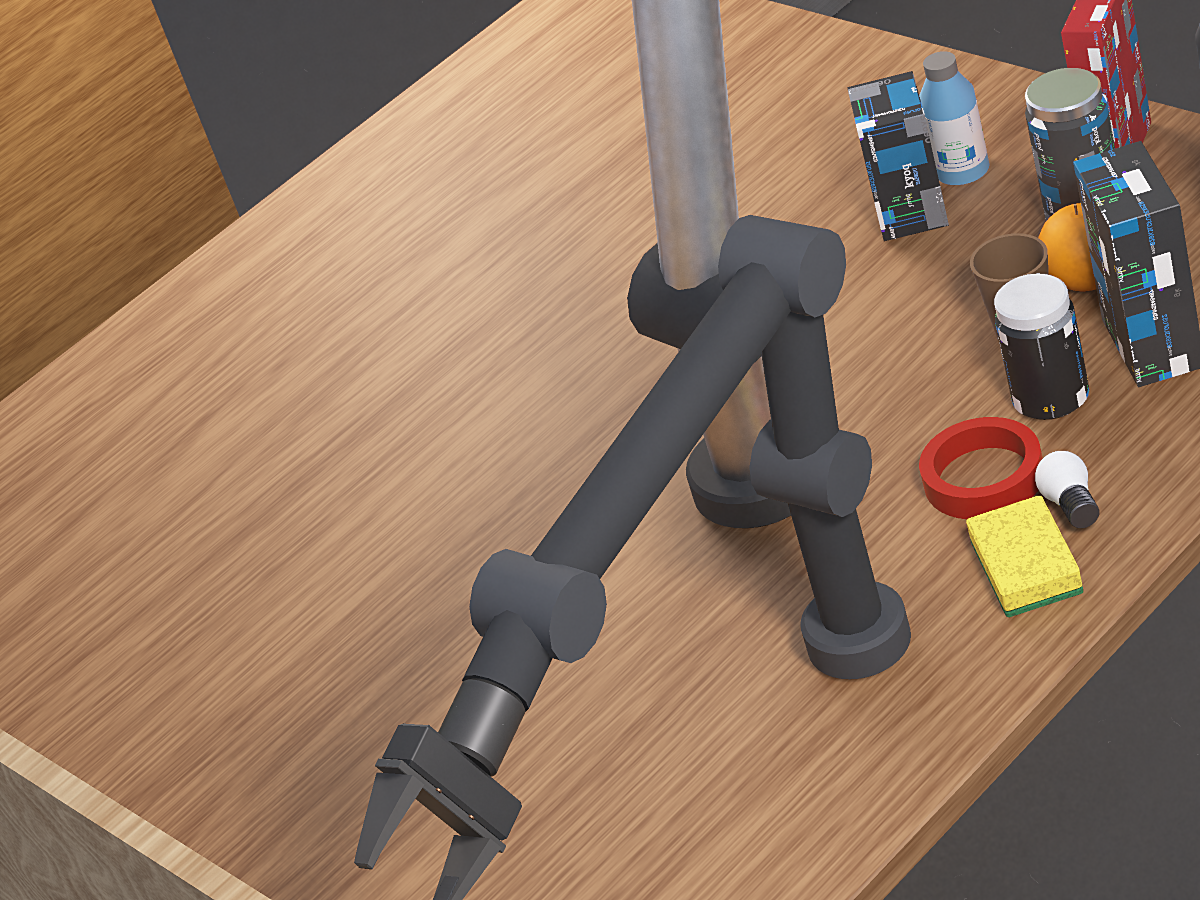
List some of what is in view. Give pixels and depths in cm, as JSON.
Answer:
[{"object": "jar", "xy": [1065, 131], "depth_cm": 249.9}]

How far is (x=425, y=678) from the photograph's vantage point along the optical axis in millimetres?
2356

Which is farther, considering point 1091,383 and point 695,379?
point 1091,383

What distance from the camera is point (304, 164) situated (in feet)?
15.925

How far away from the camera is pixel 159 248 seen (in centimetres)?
402.9

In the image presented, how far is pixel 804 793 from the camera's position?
2.151 m

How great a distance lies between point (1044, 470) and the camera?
7.554ft

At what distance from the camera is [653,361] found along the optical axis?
8.546 feet

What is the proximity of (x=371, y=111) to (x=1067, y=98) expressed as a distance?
257.4 centimetres

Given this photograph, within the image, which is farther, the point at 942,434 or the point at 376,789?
the point at 942,434

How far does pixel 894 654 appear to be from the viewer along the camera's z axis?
222.1cm

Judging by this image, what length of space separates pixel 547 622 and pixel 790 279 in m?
0.313

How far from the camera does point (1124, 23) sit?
8.502 ft

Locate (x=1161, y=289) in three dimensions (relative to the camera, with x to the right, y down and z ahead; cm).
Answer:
(45.8, -13.1, 234.9)

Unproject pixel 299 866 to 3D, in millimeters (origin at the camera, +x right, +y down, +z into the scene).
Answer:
(-233, 322, 2228)

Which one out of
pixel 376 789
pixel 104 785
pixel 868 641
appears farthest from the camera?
pixel 104 785

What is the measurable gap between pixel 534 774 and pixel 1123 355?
62.4cm

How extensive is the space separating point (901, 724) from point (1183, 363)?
0.439 metres
